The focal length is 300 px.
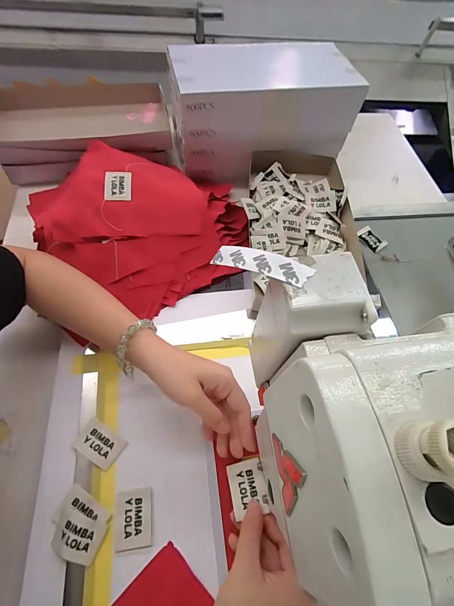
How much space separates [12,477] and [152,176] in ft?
1.355

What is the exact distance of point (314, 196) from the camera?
501 millimetres

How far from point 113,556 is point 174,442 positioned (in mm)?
112

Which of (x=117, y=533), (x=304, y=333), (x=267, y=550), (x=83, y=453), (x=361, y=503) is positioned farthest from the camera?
(x=83, y=453)

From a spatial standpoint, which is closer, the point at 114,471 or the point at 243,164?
the point at 114,471

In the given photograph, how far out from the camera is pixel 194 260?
0.430 metres

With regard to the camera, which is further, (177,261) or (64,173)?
(64,173)

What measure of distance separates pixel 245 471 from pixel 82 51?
1116mm

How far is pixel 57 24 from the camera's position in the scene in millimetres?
803

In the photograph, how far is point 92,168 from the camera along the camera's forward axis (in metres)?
0.426

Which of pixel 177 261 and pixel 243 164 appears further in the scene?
pixel 243 164

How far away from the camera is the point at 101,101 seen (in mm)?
590

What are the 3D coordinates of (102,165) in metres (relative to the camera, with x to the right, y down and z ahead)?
(-0.176, -0.195, 0.424)

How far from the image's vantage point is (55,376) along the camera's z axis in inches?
14.59

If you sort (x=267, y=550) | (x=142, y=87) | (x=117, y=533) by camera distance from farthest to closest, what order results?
(x=142, y=87) → (x=117, y=533) → (x=267, y=550)

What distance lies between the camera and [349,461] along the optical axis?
0.108 meters

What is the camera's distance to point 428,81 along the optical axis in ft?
3.456

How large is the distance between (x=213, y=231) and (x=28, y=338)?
29.6 centimetres

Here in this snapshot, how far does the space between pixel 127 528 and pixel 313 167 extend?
607 millimetres

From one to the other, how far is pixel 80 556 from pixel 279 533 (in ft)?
0.618

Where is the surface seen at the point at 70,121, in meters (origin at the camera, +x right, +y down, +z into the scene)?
(-0.297, -0.343, 0.566)

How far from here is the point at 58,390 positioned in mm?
362

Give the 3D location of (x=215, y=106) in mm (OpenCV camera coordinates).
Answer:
(-17, -299, 455)
